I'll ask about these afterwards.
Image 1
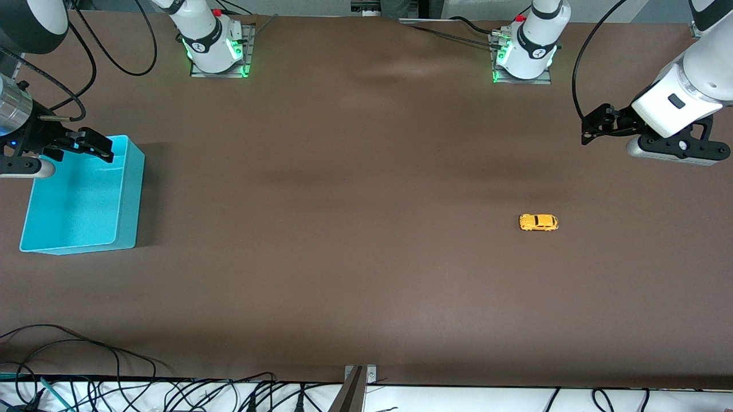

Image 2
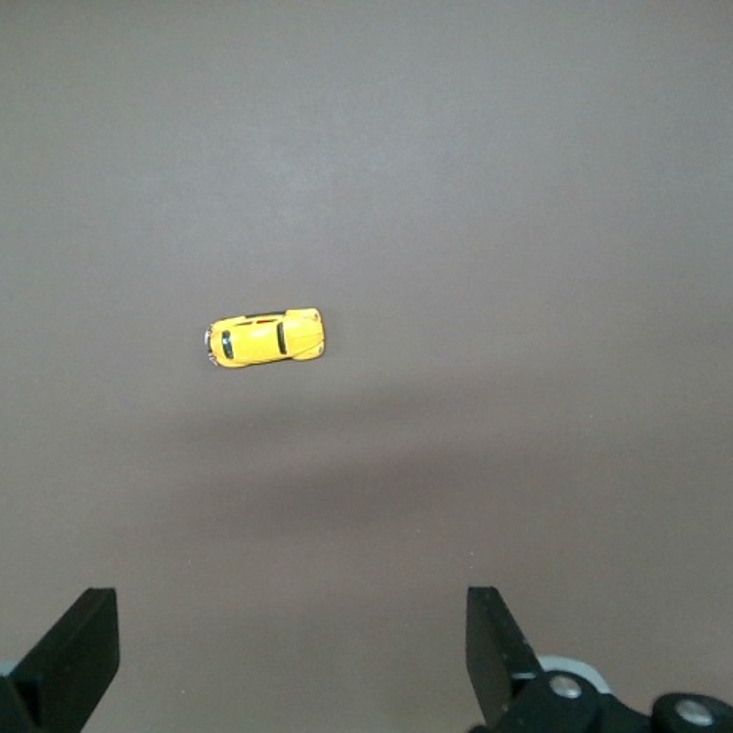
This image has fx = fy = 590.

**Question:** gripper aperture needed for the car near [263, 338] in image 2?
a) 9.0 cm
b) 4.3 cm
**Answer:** b) 4.3 cm

